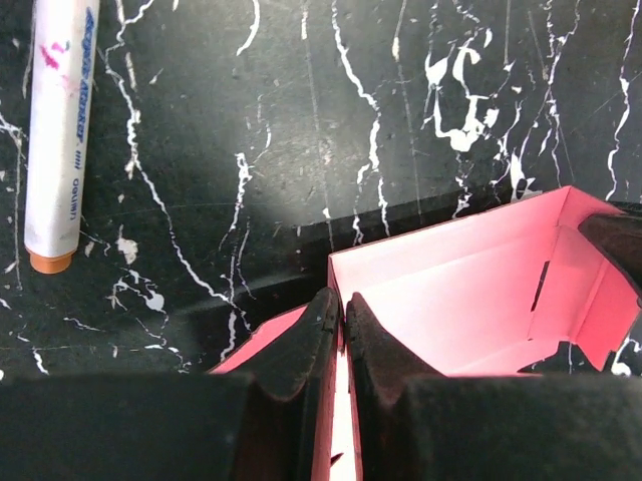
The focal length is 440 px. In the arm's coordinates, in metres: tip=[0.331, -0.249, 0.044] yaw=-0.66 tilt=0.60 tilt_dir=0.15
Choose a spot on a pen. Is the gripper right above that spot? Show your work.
Pen: at (59, 131)
Going straight down, the gripper lands at: (311, 262)
Gap right in the image ≈ -0.071 m
Gap up in the image ≈ 0.059 m
Image right, in the arm's axes = (cos(yaw), sin(yaw)) = (cos(-0.66), sin(-0.66)) = (0.790, -0.613)
Image up, in the arm's axes = (-sin(yaw), cos(yaw)) = (0.613, 0.790)
Move = gap right × image right + gap up × image up = -0.071 × (0.790, -0.613) + 0.059 × (0.613, 0.790) = (-0.020, 0.090) m
New position = tip + move = (0.331, -0.249) + (-0.020, 0.090) = (0.311, -0.159) m
Length of the move = √((-0.020)² + 0.090²) = 0.092 m
Lined up (within 0.02 m)? 0.092 ≥ 0.02, so no
